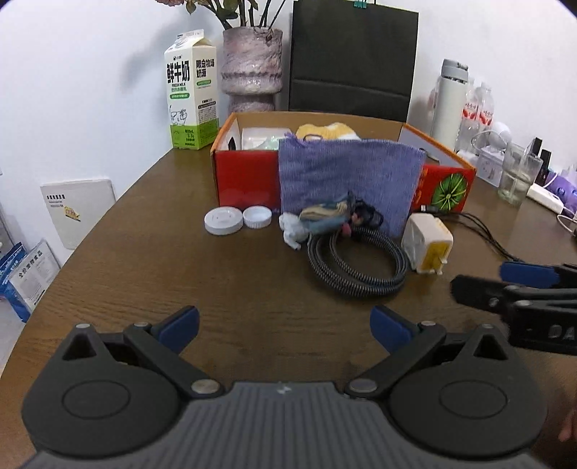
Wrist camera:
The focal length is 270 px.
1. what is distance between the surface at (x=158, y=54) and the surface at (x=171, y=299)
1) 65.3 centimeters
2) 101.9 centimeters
1
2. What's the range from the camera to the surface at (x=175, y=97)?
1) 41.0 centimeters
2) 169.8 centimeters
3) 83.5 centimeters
1
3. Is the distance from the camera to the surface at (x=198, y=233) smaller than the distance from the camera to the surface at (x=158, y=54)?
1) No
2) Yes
2
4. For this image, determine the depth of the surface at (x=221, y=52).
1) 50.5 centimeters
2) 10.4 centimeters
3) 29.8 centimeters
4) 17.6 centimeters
1
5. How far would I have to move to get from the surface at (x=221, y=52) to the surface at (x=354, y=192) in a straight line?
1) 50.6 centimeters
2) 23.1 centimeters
1
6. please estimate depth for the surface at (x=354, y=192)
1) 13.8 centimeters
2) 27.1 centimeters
2
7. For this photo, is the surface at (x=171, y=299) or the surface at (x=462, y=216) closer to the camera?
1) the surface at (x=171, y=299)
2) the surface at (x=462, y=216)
1
